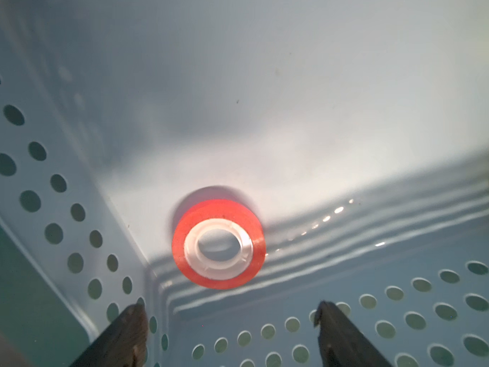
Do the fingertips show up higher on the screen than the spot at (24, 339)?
yes

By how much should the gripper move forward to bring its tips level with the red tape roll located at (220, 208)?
about 4.5cm

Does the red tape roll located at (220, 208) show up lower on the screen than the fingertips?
no

